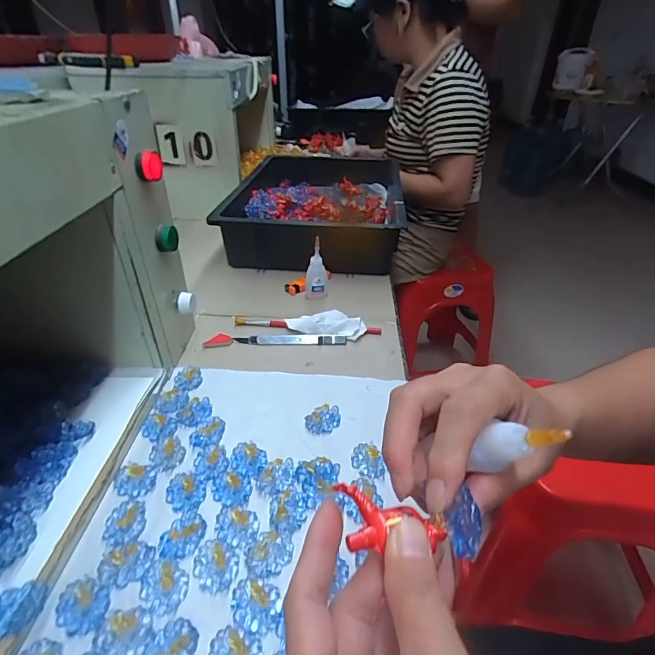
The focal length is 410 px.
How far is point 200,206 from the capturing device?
866 millimetres

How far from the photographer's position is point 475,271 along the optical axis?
1249 millimetres

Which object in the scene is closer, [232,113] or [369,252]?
[369,252]

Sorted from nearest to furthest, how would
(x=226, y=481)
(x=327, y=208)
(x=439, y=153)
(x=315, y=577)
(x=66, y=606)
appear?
(x=315, y=577) → (x=66, y=606) → (x=226, y=481) → (x=327, y=208) → (x=439, y=153)

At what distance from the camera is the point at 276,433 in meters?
0.407

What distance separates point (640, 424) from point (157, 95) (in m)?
0.819

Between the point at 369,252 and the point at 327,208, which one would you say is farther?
the point at 327,208

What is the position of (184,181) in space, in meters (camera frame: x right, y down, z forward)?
(-0.287, -0.294, 0.834)

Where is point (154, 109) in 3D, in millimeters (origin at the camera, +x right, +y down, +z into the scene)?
(-310, -390, 740)

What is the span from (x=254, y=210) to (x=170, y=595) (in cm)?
61.4

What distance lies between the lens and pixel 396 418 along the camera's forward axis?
18.8 cm

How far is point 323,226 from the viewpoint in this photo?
61.8cm

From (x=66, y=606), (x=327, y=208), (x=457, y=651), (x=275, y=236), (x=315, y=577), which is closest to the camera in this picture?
(x=457, y=651)

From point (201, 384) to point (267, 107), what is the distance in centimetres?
97.5

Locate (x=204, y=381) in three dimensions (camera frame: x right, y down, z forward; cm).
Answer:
(-13.9, 6.1, 47.0)

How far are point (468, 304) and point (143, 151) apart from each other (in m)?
1.048

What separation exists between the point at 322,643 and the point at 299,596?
1.7 cm

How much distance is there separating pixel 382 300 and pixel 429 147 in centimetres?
51.5

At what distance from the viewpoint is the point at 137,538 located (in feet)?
1.052

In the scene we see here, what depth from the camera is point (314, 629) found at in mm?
140

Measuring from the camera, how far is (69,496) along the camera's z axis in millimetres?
339

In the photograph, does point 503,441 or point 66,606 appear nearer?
point 503,441

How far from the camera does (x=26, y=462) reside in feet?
1.098
